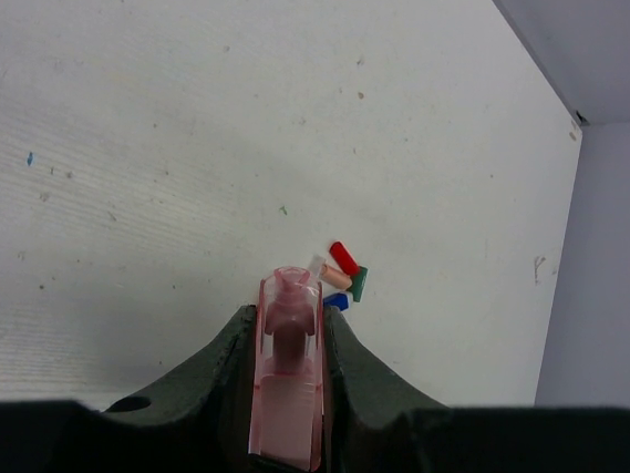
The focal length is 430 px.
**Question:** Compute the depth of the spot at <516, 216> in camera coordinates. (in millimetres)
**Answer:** The depth is 586mm.

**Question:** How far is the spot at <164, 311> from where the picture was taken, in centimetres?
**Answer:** 26.3cm from the camera.

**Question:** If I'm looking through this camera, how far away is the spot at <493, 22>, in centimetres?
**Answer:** Somewhere near 50.7cm.

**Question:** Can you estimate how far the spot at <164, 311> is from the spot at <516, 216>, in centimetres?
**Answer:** About 49.5cm.

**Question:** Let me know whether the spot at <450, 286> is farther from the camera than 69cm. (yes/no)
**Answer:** No.

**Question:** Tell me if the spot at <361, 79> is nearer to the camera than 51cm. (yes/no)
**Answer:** Yes.

